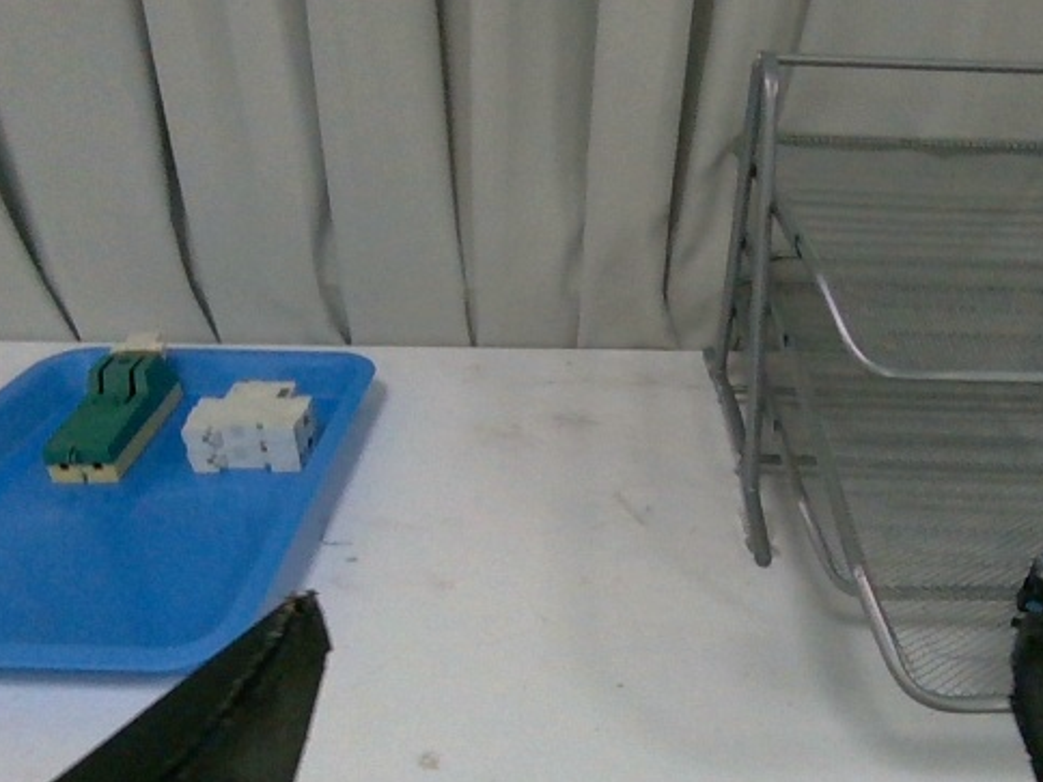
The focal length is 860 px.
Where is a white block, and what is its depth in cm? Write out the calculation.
Location: (251, 427)
Edges: (184, 426), (315, 426)
Span in pixels = 315 - 184 = 131 px
Physical span ~ 8.3 cm
Distance from the camera = focal length * physical span / span in pixels = 860 * 8.3 / 131 = 54.5 cm
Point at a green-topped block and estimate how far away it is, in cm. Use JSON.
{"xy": [110, 423], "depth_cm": 57.6}
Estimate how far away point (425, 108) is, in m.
0.63
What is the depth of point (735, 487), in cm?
57.9
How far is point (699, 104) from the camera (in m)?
0.63
